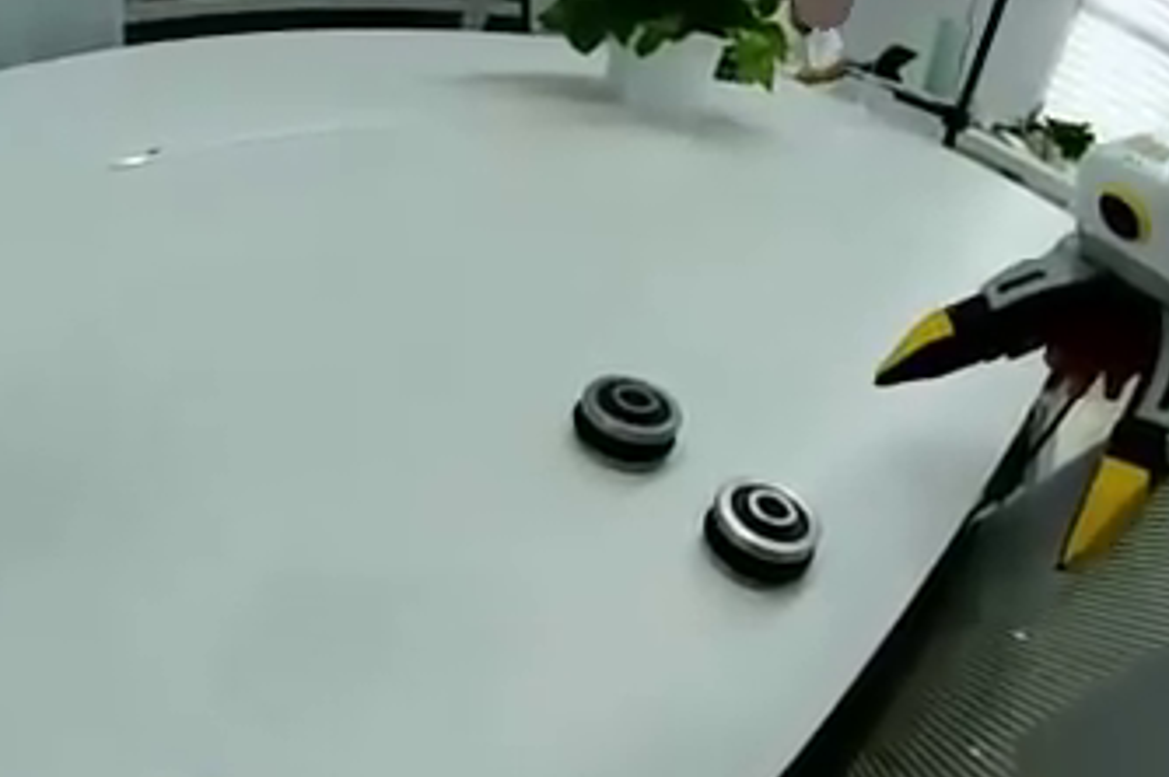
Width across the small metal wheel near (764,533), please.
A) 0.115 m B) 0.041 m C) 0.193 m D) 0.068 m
B)
